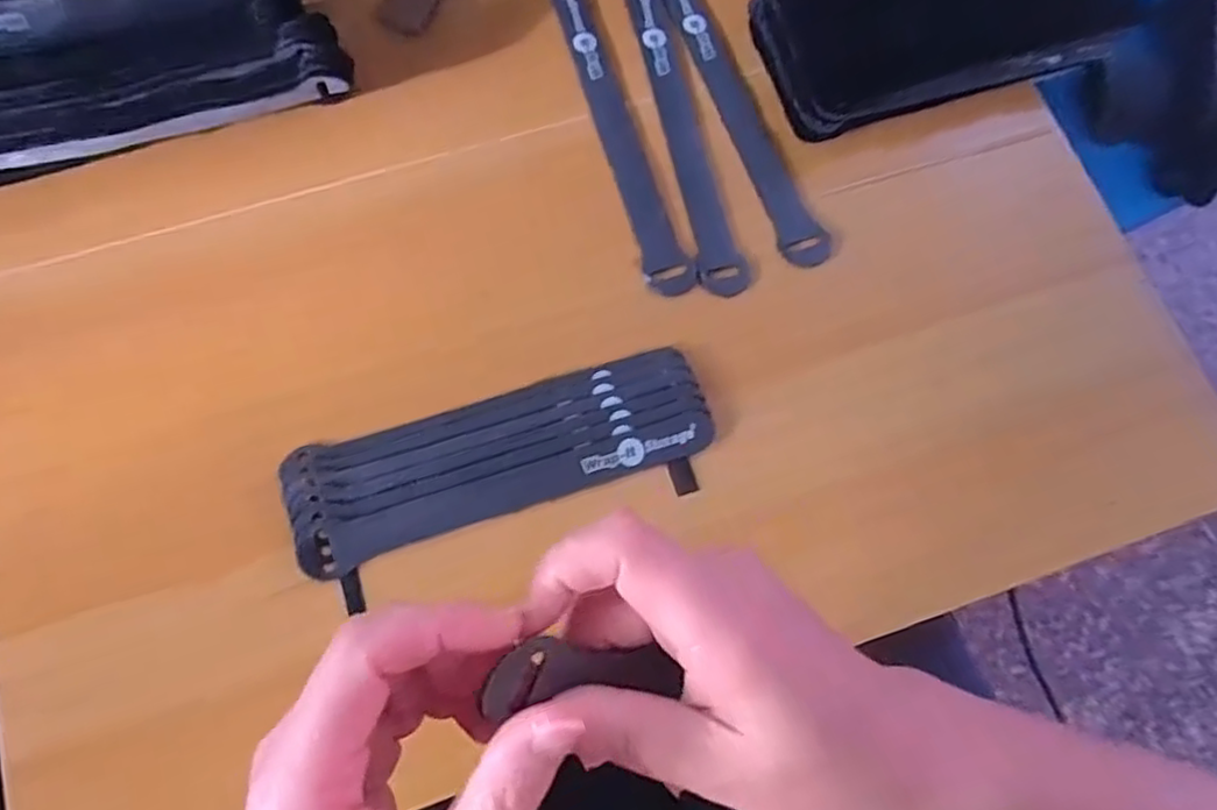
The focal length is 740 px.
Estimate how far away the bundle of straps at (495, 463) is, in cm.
35.4
